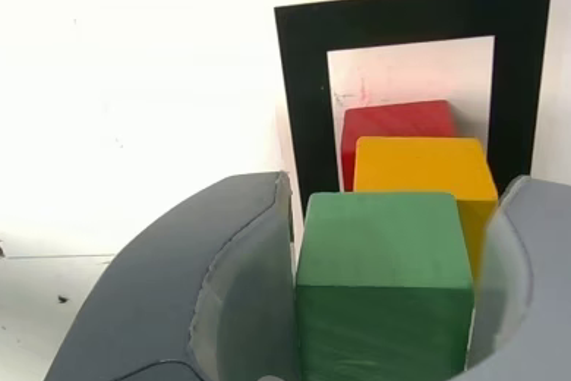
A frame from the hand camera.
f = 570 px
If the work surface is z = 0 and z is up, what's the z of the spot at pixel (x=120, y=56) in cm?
0.0 cm

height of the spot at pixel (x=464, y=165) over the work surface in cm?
5.8 cm

